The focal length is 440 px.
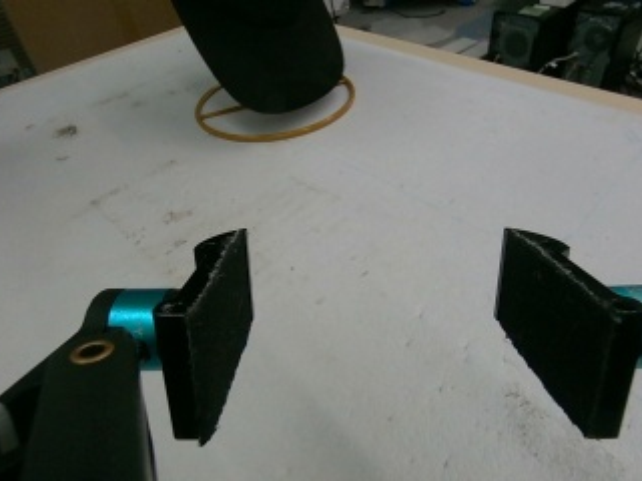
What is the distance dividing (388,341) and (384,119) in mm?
231

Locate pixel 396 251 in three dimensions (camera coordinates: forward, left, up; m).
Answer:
(0.265, -0.046, -0.007)

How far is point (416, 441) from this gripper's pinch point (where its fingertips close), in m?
0.110

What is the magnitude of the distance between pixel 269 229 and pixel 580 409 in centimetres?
23.5

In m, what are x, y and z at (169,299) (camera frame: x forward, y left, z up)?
(0.076, 0.026, -0.010)

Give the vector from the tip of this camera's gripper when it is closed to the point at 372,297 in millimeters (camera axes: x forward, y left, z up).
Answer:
(129, -17, -25)

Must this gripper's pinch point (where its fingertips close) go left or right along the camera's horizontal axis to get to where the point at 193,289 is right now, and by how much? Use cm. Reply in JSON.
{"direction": "left", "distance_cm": 3.4}

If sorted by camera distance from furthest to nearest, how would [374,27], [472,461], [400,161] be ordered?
[374,27] > [400,161] > [472,461]

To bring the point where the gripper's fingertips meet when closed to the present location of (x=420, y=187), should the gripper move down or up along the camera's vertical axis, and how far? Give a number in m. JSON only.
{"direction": "up", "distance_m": 0.044}

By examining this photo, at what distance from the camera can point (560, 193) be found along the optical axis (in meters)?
0.288

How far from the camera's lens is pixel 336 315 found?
23.5 centimetres

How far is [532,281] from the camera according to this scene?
89mm

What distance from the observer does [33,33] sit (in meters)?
1.564

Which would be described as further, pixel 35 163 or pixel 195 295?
pixel 35 163

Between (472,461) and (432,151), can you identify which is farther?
(432,151)

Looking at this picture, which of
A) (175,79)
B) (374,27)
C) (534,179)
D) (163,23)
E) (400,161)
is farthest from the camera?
(374,27)

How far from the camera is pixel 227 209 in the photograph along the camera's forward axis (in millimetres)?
313

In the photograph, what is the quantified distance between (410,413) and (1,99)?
0.585 m

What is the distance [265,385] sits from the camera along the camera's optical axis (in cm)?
21.0

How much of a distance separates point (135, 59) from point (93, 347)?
0.605 metres

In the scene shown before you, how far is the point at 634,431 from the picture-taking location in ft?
0.577

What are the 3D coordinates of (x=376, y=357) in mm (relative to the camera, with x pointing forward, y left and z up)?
(214, -27, -58)

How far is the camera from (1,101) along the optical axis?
51.3 centimetres

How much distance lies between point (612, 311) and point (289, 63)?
1.178 ft

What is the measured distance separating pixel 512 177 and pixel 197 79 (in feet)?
1.196

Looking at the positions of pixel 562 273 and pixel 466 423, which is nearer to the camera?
pixel 562 273

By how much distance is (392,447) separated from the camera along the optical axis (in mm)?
182
